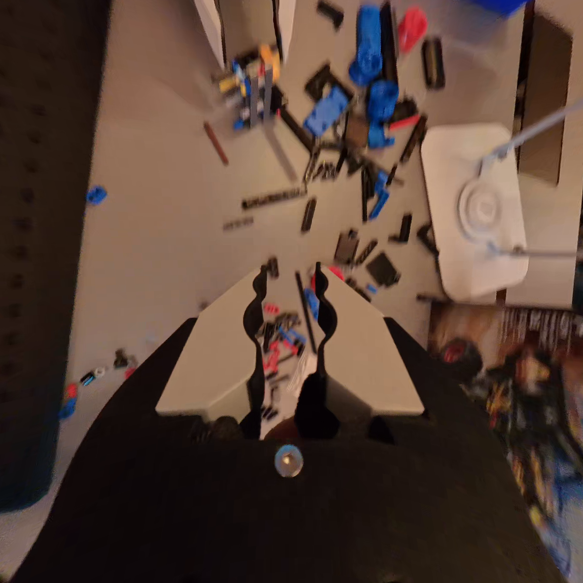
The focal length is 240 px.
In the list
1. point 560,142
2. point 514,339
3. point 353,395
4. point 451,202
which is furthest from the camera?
point 560,142

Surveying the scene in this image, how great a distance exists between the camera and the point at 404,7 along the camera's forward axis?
0.978ft

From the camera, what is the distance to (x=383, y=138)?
0.944 ft

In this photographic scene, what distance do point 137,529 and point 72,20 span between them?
0.32m

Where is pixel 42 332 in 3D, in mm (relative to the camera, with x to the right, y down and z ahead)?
(-189, 31, 185)

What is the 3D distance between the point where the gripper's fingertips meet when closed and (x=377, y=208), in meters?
0.18

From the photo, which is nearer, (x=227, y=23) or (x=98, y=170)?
(x=98, y=170)

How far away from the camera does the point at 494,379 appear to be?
234 millimetres

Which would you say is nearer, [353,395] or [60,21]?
[353,395]

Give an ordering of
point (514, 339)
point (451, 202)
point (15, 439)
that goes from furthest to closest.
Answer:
point (451, 202) > point (514, 339) > point (15, 439)

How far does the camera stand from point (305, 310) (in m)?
0.26

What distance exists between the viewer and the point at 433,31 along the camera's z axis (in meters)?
0.31

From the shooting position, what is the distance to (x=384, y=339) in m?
0.08

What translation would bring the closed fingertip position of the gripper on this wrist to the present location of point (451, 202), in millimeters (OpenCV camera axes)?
(209, -101, 168)

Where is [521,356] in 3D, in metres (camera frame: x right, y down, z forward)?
(0.202, 0.057, 0.215)

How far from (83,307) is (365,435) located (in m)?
0.24

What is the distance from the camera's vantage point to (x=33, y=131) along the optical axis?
7.06 inches

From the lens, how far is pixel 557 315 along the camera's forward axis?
0.19m

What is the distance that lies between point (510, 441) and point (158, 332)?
32.9 centimetres

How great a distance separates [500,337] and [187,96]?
372 millimetres

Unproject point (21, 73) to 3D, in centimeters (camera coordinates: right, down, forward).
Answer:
(-19.5, -15.8, 17.7)

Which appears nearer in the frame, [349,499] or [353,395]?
[349,499]

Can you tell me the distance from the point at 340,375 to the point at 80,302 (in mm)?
235

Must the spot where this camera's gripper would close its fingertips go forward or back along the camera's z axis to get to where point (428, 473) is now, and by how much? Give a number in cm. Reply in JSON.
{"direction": "back", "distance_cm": 10.5}

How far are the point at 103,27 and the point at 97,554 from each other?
1.102 feet

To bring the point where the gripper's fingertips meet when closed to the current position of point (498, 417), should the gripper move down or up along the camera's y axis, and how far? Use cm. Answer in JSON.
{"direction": "down", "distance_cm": 13.2}

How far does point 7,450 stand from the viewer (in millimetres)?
179
